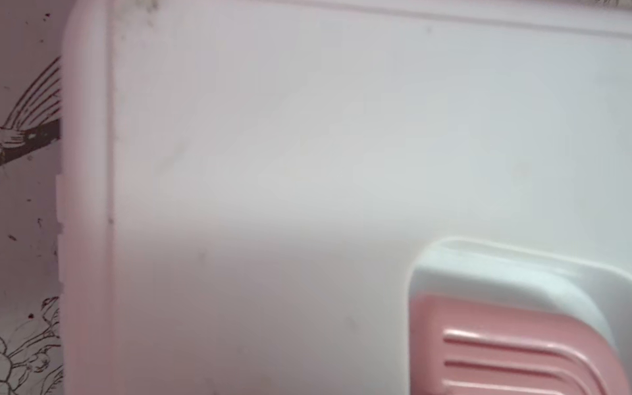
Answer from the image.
Tell me how far into the scene point (492,125) sits, measured from the camera.
9 cm
Depth to the white lid at pixel (284,204), please.
8 cm
Determine whether point (505,106) is positioned at a distance of less than 20 cm from the camera. Answer yes or no.
yes
Please tell me whether point (525,43) or point (47,22) is farther from the camera.
point (47,22)
Camera-to-point (358,327) range?
8 cm
depth of point (403,189)
8 cm
